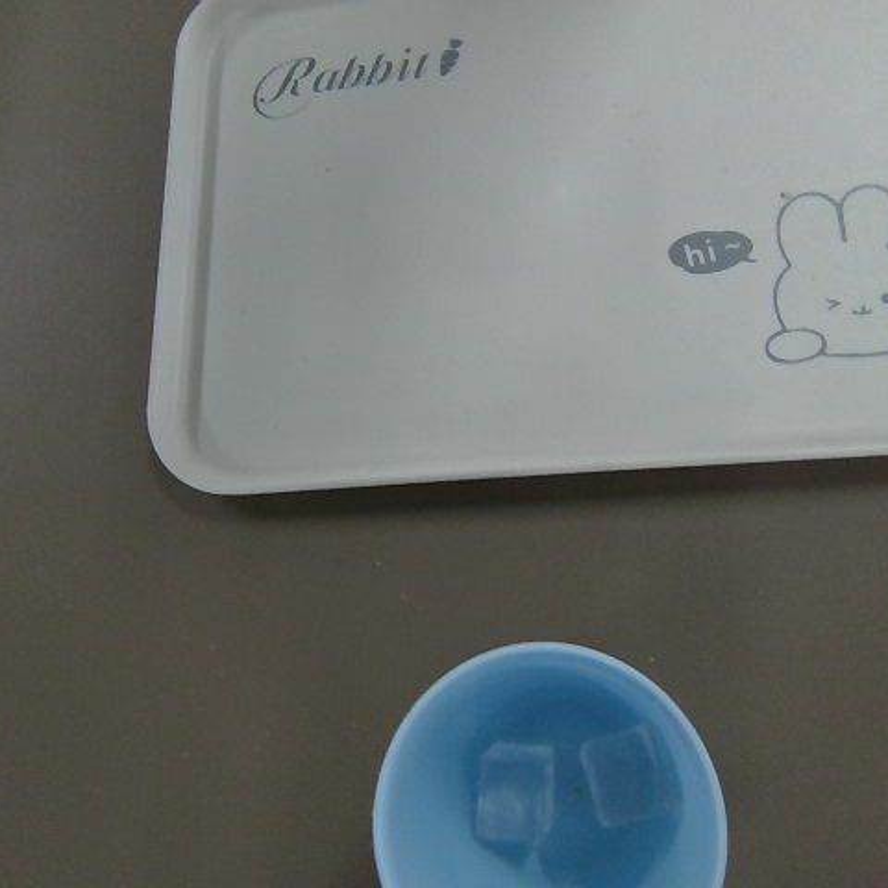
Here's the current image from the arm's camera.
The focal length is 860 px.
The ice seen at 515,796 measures 2 cm across.
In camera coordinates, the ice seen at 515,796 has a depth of 25 cm.
